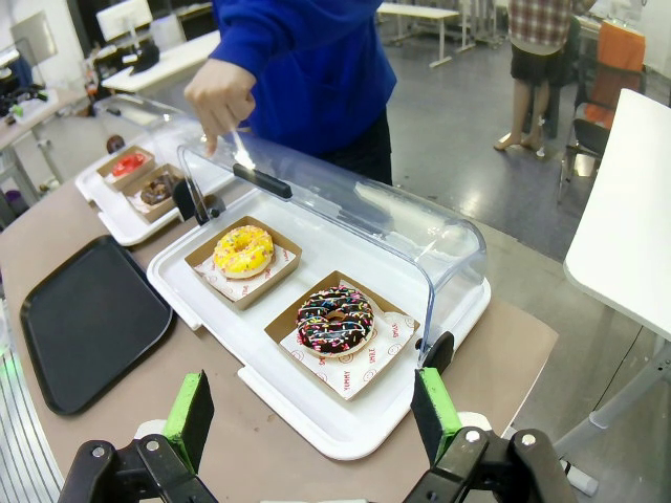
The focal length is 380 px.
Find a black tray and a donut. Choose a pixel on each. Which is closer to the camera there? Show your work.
Black tray: at (94, 316), depth ~ 53.5 cm
Donut: at (333, 320), depth ~ 45.5 cm
Depths: 45.5 < 53.5
Answer: donut
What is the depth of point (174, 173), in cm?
76.2
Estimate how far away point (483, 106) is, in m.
2.98
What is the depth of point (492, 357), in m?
0.43
